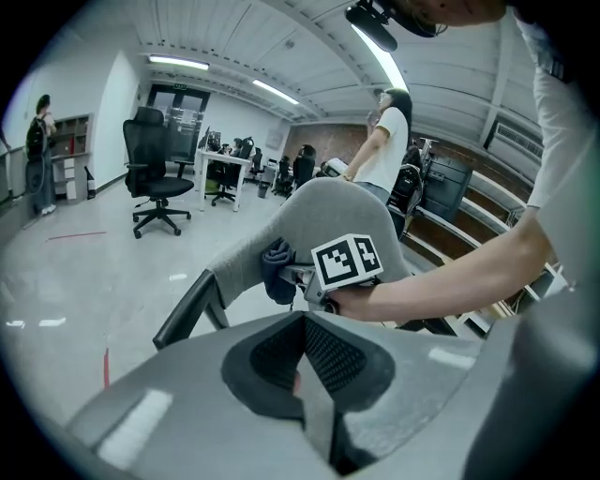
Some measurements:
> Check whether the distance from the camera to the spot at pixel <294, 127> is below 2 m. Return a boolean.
false
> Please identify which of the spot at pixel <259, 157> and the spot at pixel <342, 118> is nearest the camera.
the spot at pixel <342, 118>
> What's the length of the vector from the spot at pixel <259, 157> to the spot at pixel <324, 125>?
about 2.23 m
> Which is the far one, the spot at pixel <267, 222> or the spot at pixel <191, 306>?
the spot at pixel <267, 222>
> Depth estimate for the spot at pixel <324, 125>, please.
about 3.40 m
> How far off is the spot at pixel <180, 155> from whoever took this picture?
about 3.05 m
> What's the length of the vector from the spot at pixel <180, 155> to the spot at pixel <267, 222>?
about 5.18 m
